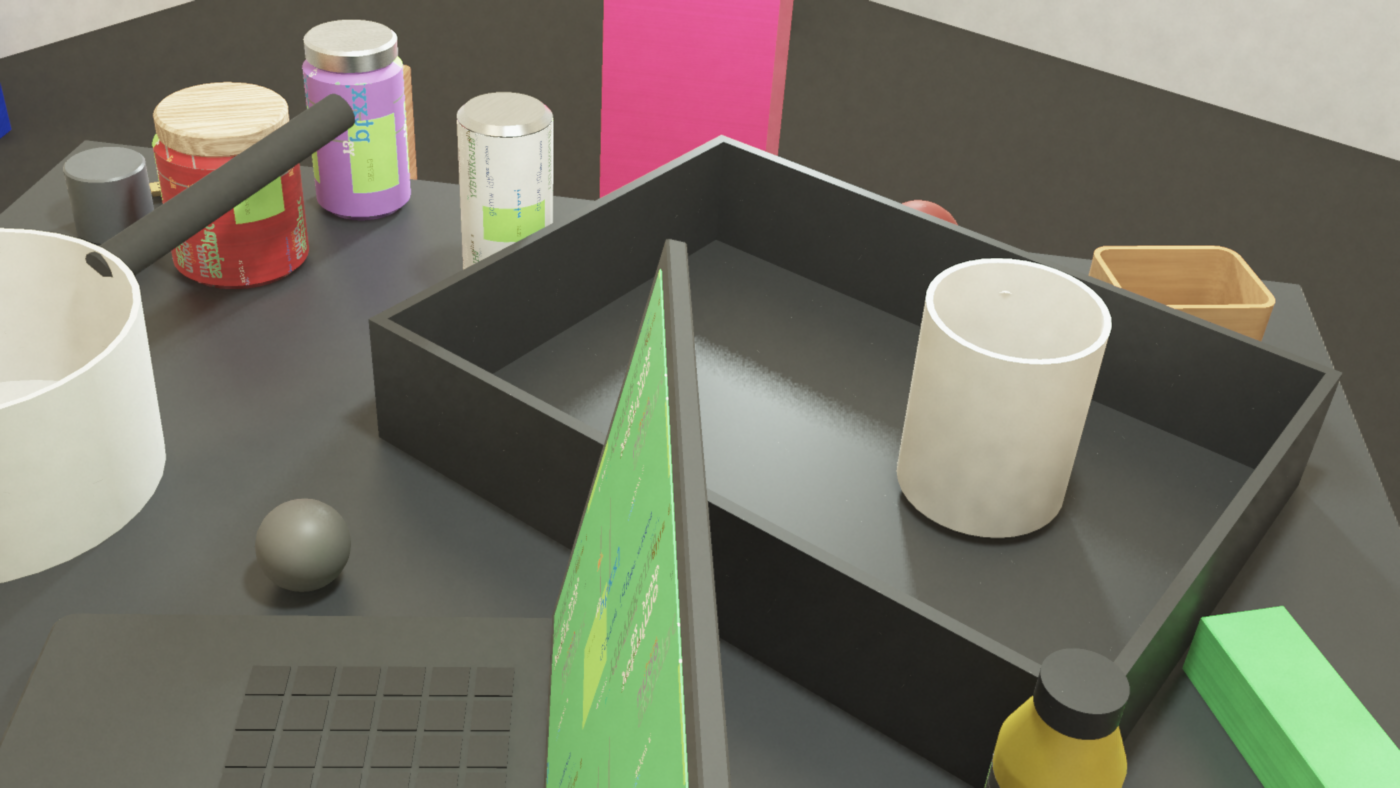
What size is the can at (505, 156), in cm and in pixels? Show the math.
Physical size ~ 8.5 cm
Edges: (503, 92), (509, 244)
Size in the image = sqrt((509 - 503)**2 + (244 - 92)**2) = 152 px
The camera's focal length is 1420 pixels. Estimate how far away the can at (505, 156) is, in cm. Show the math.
Distance = focal length * physical size / size in the image = 1420 * 8.5 / 152 = 79.4 cm
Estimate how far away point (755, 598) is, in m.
0.627
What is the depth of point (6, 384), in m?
0.773
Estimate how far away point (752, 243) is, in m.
0.934
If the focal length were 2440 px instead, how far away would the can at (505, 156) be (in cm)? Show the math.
Distance = focal length * physical size / size in the image = 2440 * 8.5 / 152 = 136.4 cm
